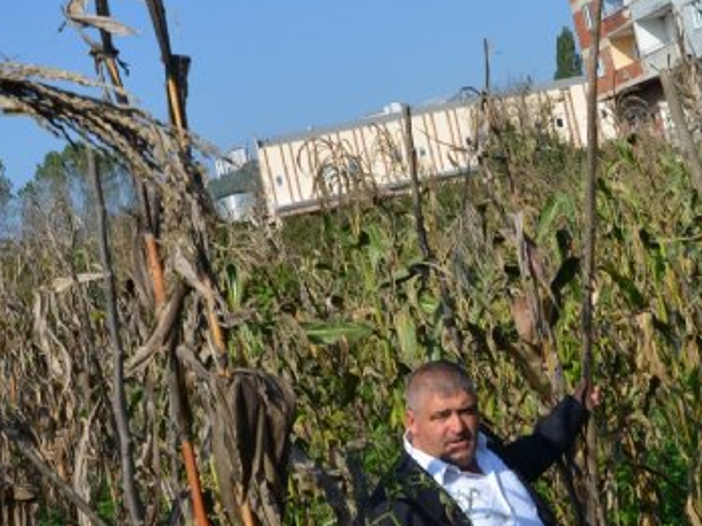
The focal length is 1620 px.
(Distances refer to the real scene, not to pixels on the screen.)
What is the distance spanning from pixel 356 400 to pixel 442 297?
175 cm

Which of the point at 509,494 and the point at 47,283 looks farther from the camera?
the point at 47,283

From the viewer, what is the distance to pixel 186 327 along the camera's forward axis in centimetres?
257

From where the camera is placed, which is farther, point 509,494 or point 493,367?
point 493,367

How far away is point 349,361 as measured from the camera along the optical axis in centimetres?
716

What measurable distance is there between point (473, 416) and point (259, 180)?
3.44 m

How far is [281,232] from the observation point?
8.42 meters

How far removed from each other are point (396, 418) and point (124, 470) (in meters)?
4.19

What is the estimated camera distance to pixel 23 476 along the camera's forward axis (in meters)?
7.71

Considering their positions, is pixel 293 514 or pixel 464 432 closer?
pixel 464 432

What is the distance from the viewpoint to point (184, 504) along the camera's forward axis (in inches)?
114

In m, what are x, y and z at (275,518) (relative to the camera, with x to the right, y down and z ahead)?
(-0.12, 0.40, 2.57)

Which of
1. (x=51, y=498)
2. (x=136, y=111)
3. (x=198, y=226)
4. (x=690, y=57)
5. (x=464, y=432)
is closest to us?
(x=136, y=111)

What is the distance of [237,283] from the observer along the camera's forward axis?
223 inches

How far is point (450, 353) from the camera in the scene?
18.4ft

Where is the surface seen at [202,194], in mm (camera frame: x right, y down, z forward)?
(-204, -96, 2281)

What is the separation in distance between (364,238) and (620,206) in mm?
1636

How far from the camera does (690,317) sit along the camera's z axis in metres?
6.75

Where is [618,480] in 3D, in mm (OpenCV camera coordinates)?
(1100, 899, 6654)

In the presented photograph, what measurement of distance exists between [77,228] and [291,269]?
3.39 feet

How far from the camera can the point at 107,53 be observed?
8.23 feet

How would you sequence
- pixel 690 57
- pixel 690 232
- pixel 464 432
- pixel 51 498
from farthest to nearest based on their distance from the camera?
pixel 51 498, pixel 690 232, pixel 690 57, pixel 464 432

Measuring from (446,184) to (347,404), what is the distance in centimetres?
511
